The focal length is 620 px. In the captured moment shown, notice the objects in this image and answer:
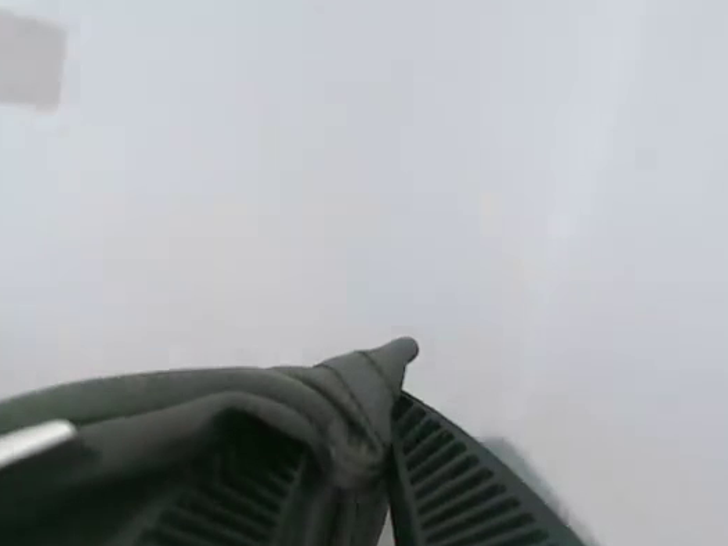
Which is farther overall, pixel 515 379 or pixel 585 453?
pixel 515 379

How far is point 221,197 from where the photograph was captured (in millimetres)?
540

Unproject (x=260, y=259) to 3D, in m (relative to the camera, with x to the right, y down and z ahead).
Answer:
(-0.094, -0.012, 0.572)

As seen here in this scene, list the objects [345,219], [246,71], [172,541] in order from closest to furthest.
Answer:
[172,541]
[246,71]
[345,219]

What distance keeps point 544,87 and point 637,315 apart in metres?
0.226

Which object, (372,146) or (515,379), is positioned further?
(515,379)

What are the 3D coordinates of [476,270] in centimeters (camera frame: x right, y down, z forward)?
(11.7, -0.2, 64.2)

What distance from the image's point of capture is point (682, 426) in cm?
51.7

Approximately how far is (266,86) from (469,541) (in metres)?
0.473

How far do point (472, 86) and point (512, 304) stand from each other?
0.243 metres

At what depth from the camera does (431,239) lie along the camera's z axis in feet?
2.006

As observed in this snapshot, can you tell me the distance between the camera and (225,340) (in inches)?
23.46

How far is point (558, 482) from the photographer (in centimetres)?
66.1

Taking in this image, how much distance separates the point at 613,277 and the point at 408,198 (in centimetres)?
21.0

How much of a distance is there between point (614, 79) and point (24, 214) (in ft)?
1.672

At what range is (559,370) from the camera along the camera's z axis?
654 mm

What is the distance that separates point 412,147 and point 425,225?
79 mm

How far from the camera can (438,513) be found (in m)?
0.093

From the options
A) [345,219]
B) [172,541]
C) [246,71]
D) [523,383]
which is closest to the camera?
[172,541]

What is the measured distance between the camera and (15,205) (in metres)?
0.497

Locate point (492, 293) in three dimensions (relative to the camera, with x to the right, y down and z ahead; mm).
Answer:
(138, 21, 660)

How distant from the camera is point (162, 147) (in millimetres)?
512
